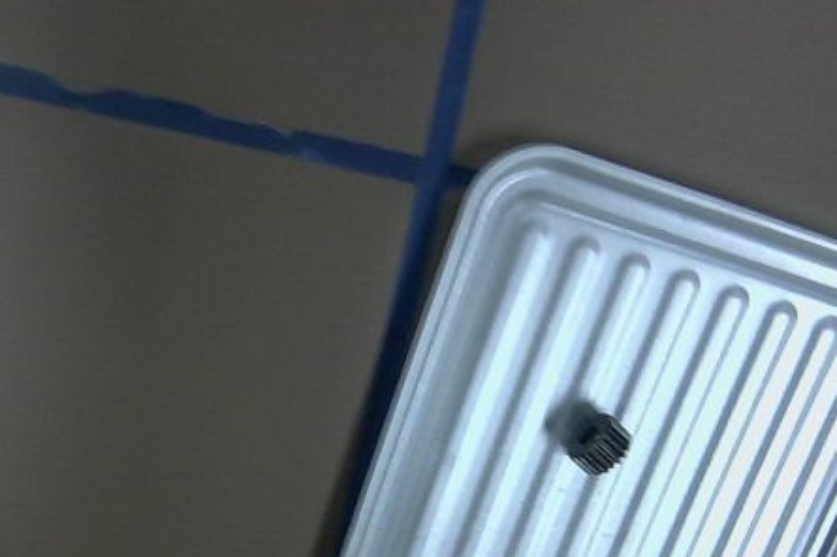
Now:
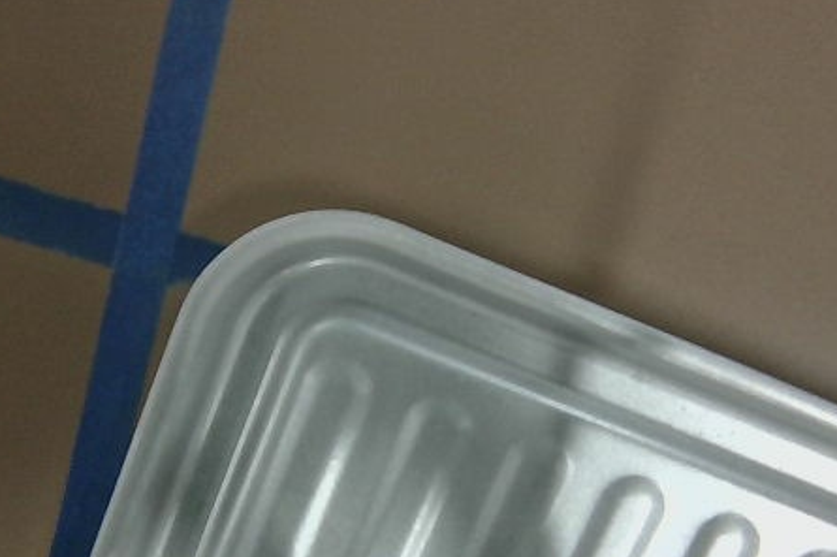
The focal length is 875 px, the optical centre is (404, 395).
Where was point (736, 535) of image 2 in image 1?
[737, 298]
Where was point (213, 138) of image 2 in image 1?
[466, 115]
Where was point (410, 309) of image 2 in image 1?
[568, 193]
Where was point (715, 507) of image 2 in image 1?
[725, 283]
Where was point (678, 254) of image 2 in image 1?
[698, 155]
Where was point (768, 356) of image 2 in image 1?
[747, 204]
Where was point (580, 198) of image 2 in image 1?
[648, 130]
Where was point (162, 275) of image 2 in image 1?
[442, 187]
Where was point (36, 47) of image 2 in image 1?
[378, 76]
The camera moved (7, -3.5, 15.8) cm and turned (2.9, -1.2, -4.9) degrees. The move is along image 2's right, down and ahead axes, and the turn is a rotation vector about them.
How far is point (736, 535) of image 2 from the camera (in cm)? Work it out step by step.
Same point in image 1: (737, 298)
Lens distortion: small
Without the rotation = (737, 298) rotated by (-2.9, 1.2, 4.9) degrees = (762, 372)
Shift in y = 372 - 535 = -163 px
Pixels from centre = 372 - 395 = -23 px
Depth = (focal length * move down - pixels from centre * move ahead) / shift = (875 * (-3.5) - (-23) * 15.8) / (-163) = (-3062.5 - (-363.4)) / (-163) = -2699.1 / (-163) = 16.6 cm
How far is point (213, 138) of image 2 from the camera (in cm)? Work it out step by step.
Same point in image 1: (466, 115)
Lens distortion: small
Without the rotation = (466, 115) rotated by (-2.9, 1.2, 4.9) degrees = (505, 170)
Shift in x = 505 - 213 = 292 px
Pixels from centre = 505 - 404 = 101 px
Depth = (focal length * move right - pixels from centre * move ahead) / shift = (875 * 7 - 101 * 15.8) / 292 = (6125 - 1595.8) / 292 = 4529.2 / 292 = 15.5 cm
